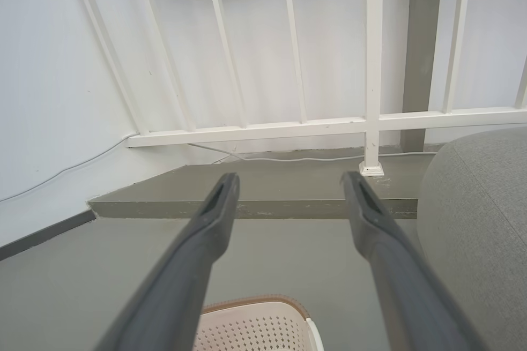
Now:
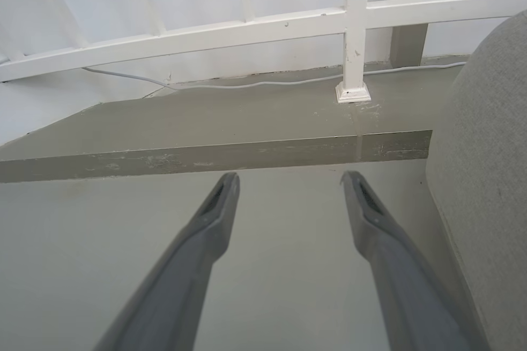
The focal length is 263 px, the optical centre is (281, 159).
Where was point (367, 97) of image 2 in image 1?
[381, 173]
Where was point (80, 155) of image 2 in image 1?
[178, 201]
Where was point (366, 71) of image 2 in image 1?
[381, 154]
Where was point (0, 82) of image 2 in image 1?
[127, 148]
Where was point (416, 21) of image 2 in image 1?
[413, 127]
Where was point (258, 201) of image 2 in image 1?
[304, 242]
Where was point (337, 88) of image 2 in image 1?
[360, 165]
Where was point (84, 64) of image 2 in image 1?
[189, 141]
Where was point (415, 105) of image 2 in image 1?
[416, 180]
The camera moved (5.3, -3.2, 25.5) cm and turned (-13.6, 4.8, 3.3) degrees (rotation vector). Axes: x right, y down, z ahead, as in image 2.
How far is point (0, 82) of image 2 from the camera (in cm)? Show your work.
Same point in image 1: (127, 148)
Lens distortion: too large to triangulate
Estimated depth ≈ 62.3 cm
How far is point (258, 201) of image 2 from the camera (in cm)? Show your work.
Same point in image 1: (304, 242)
Lens distortion: small
Corrected for the turn = (304, 242) rotated by (13.6, -4.8, -3.3) degrees = (284, 176)
Parallax in x = 284 - 258 = 26 px
Pixels from centre = 284 - 281 = 3 px
Depth = (focal length · move right - pixels from centre · move ahead) / parallax = (263 · 5.3 - 3 · 25.5) / 26 = (1393.9 - 76.5) / 26 = 1317.4 / 26 = 50.7 cm
